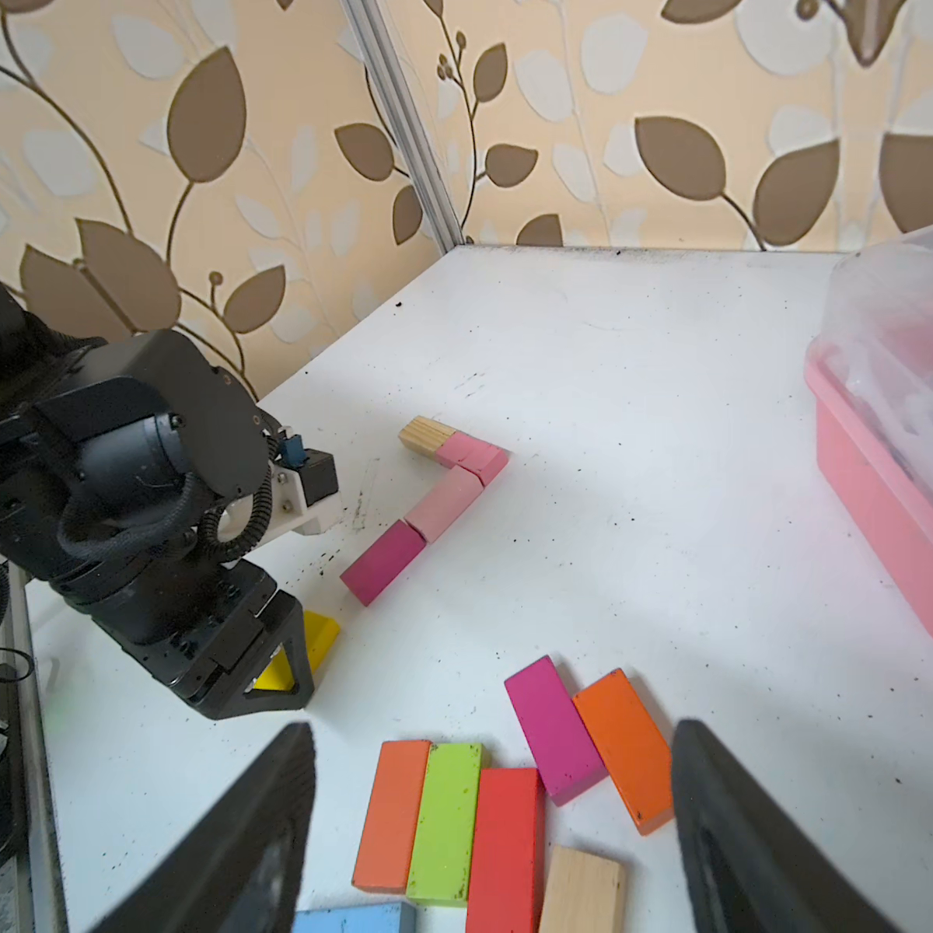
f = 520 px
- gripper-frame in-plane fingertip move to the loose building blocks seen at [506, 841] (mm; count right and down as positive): 8, 161
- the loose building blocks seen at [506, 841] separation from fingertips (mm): 178
